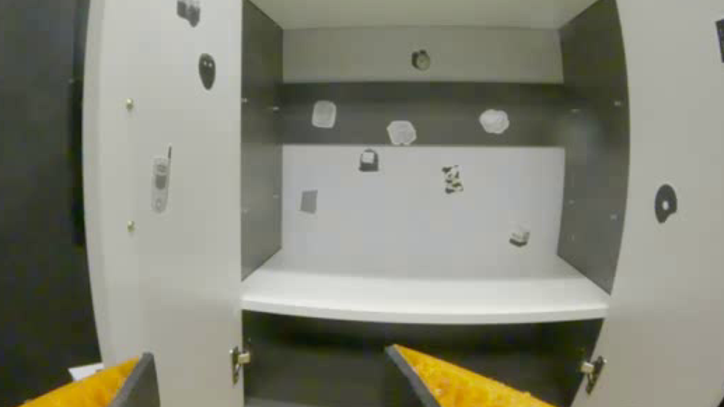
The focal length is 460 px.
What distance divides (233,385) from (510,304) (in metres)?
0.35

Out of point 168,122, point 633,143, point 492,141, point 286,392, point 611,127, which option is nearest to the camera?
point 168,122

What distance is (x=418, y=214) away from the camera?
2.436 ft

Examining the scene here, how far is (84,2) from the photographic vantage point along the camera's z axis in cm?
86.4

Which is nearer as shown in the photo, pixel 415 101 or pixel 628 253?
pixel 628 253

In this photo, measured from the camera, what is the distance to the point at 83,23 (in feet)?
2.88

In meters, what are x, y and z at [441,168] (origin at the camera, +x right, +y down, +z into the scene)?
(0.132, -0.062, 0.726)

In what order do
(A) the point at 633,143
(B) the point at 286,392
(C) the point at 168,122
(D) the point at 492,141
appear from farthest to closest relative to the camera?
1. (D) the point at 492,141
2. (B) the point at 286,392
3. (A) the point at 633,143
4. (C) the point at 168,122

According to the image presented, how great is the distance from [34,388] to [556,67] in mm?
1422

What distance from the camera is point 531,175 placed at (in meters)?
0.71

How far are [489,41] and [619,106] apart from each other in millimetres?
295

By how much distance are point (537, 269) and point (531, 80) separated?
13.48 inches

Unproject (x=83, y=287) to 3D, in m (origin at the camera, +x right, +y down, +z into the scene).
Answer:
(-0.711, 0.272, 0.990)

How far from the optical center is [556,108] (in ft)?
2.26

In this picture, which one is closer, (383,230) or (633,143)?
(633,143)

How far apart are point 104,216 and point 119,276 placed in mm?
52

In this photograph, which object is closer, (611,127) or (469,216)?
(611,127)

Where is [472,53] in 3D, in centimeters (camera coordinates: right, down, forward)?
(19.2, -27.3, 69.0)

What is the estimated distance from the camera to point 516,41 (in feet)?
2.23

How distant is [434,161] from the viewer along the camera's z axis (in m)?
0.72

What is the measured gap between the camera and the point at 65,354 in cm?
93.4

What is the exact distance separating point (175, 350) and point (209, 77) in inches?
11.53

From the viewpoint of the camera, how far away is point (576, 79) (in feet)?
2.02
